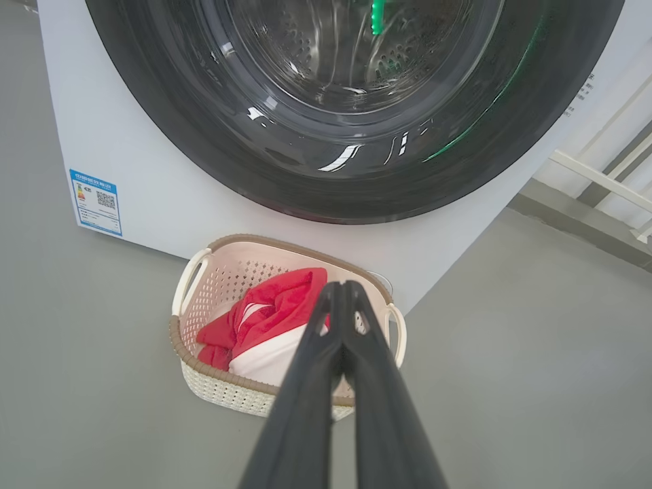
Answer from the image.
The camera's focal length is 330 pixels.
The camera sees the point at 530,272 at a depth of 1.138 metres.
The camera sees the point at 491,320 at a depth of 0.870 metres.
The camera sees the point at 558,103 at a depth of 0.330 metres.
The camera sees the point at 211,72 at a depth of 0.401 metres.
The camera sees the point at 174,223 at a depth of 0.539 metres.
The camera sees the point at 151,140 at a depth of 0.446 metres.
